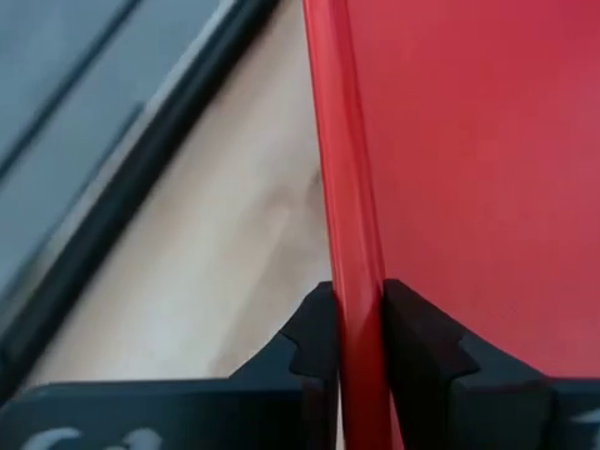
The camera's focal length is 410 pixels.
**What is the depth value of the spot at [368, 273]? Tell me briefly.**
Around 9.8 centimetres.

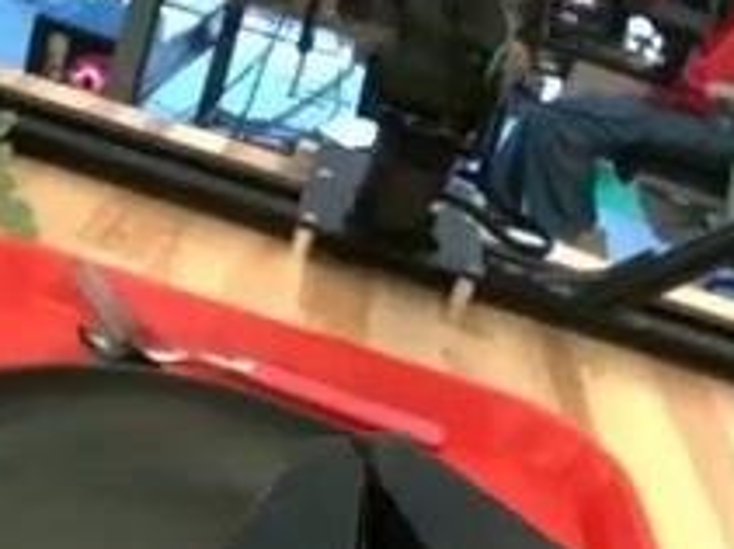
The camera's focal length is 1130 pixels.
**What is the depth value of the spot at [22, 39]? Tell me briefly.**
Around 267.7 centimetres.

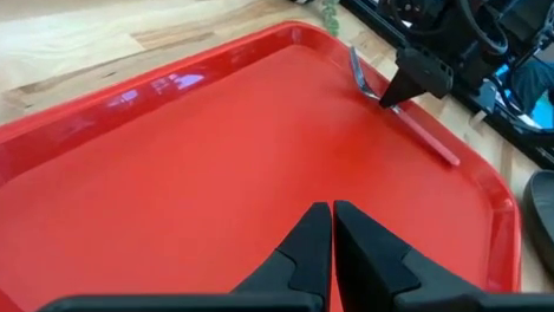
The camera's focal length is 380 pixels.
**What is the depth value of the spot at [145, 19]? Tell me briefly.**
Around 37.5 centimetres.

